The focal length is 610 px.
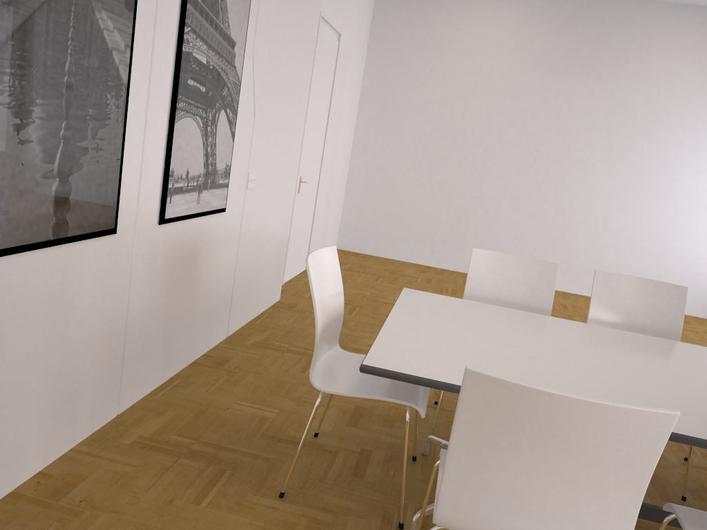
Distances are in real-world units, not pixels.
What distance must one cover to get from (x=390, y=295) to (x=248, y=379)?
270 centimetres

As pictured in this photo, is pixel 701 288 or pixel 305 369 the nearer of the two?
pixel 305 369

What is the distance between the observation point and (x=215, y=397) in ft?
10.4

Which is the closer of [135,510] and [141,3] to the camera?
[135,510]

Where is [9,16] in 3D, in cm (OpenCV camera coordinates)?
(-98, -67, 174)

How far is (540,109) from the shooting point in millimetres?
7359

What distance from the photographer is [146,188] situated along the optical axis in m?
2.70

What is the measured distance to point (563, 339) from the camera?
2573 millimetres

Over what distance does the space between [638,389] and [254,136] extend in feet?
8.82

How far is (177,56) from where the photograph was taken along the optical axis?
2.73m

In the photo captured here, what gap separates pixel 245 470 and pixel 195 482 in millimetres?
217

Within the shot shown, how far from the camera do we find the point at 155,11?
2.52 metres

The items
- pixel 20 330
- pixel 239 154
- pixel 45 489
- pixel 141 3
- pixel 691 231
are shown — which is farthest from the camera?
pixel 691 231

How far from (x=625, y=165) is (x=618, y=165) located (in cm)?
8

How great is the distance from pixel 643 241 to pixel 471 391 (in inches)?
265

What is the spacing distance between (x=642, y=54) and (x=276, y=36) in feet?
16.5

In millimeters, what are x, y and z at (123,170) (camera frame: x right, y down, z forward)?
(-937, -331, 2491)

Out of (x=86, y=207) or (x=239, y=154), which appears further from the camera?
(x=239, y=154)

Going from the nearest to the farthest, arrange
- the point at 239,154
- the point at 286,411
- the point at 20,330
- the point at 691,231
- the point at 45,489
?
the point at 20,330 → the point at 45,489 → the point at 286,411 → the point at 239,154 → the point at 691,231

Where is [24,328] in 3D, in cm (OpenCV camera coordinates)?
(-112, 26, 208)

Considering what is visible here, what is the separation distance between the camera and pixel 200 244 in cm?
338

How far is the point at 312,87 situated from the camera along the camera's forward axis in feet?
18.0

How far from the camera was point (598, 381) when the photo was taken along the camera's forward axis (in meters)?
2.11
